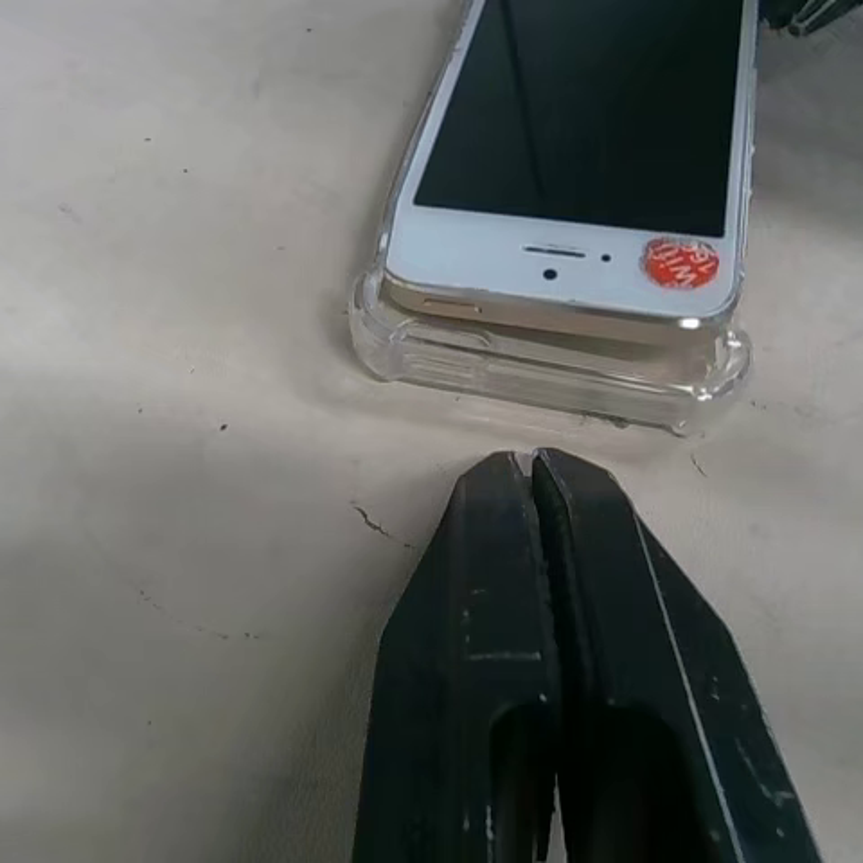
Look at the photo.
- Horizontally speaking, does the round red sticker seen at (682, 265) need to move left or right to be in the middle of the image?
A: right
B: left
- B
- How must the phone seen at (570, 198) translate in the camera frame (left/right, up/down, forward/back) to arrive where the round red sticker seen at (682, 265) is? [cm]
- 1.5 cm to the right, 1.3 cm down, 0.8 cm back
- Considering the gripper fingers open to 2.5 cm, is the round red sticker seen at (682, 265) narrow enough to fit between them?
A: Yes
B: No
- A
